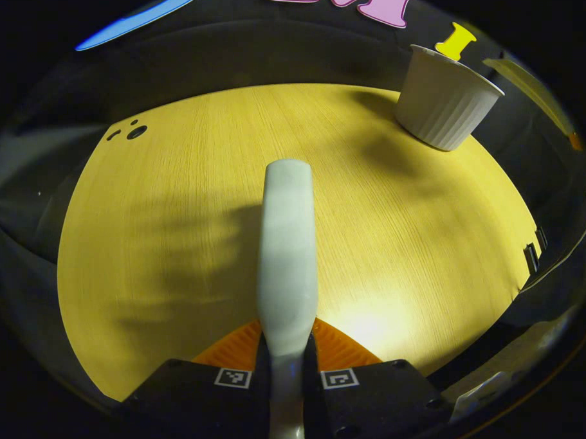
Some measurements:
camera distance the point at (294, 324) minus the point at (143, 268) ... -9.1 cm.
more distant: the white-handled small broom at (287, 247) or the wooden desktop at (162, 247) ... The wooden desktop.
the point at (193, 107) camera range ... 33.9 cm.
